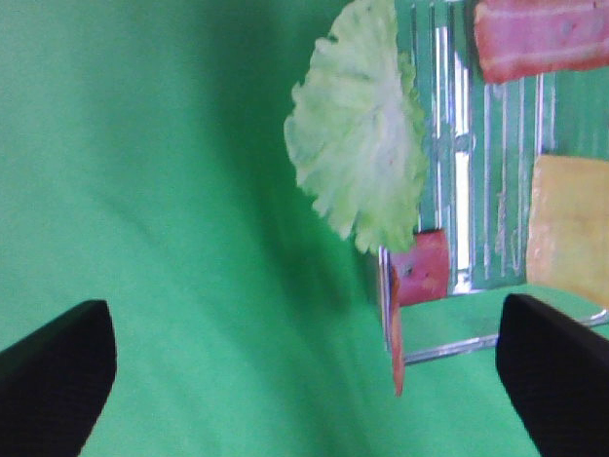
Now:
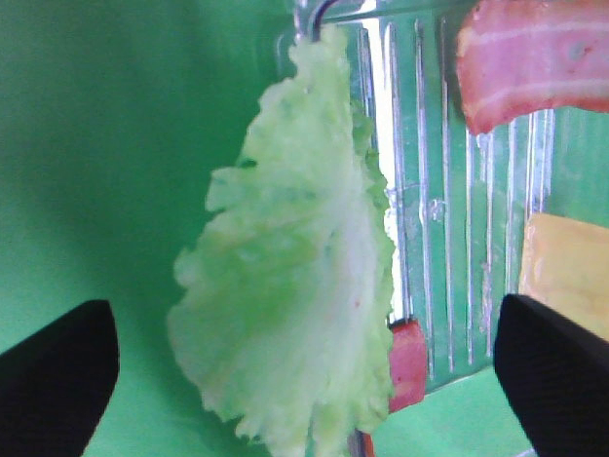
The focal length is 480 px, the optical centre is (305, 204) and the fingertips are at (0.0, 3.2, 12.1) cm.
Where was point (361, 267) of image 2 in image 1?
[395, 140]
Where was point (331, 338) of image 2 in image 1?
[372, 175]
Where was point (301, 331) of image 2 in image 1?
[354, 161]
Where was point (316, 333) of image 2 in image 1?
[362, 166]
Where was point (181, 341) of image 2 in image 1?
[290, 138]
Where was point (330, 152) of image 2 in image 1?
[380, 57]
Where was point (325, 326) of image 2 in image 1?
[369, 164]
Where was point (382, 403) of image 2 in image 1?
[404, 242]
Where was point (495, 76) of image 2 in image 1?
[506, 43]
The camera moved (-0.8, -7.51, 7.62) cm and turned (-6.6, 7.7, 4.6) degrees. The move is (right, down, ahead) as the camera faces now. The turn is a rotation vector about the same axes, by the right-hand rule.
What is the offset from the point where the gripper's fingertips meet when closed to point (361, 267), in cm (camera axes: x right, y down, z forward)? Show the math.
Same point in image 1: (395, 140)
Lens distortion: small
With the camera's turn undone = (395, 140) rotated by (6.6, -7.7, -4.6) degrees = (323, 79)
Parallax in y = 79 − 267 = -188 px
Pixels from centre = 79 − 204 = -125 px
Depth = (focal length × move down − pixels from centre × move ahead) / parallax = (480 × (-7.51) − (-125) × 7.62) / (-188) = (-3604.8 − (-952.5)) / (-188) = -2652.3 / (-188) = 14.1 cm
Right of the camera = (x − centre x) × depth / focal length = (361 − 305) × 14.1 / 480 = 1.6 cm
Down from the camera = (y − centre y) × depth / focal length = (267 − 204) × 14.1 / 480 = 1.9 cm
Offset = (right, down, depth) − fingertips = (1.6, 1.9, 14.1) − (0.0, 3.2, 12.1) = (1.6, -1.3, 2.0) cm
Would the fingertips close on that exact spot? no
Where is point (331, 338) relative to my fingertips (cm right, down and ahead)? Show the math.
Same point in image 1: (372, 175)
Lens distortion: small
With the camera's turn undone = (372, 175) rotated by (6.6, -7.7, -4.6) degrees = (303, 117)
Parallax in y = 117 − 338 = -221 px
Pixels from centre = 117 − 204 = -87 px
Depth = (focal length × move down − pixels from centre × move ahead) / parallax = (480 × (-7.51) − (-87) × 7.62) / (-221) = (-3604.8 − (-662.94)) / (-221) = -2941.86 / (-221) = 13.3 cm
Right of the camera = (x − centre x) × depth / focal length = (331 − 305) × 13.3 / 480 = 0.7 cm
Down from the camera = (y − centre y) × depth / focal length = (338 − 204) × 13.3 / 480 = 3.7 cm
Offset = (right, down, depth) − fingertips = (0.7, 3.7, 13.3) − (0.0, 3.2, 12.1) = (0.7, 0.5, 1.2) cm
Would the fingertips close on that exact spot? maybe
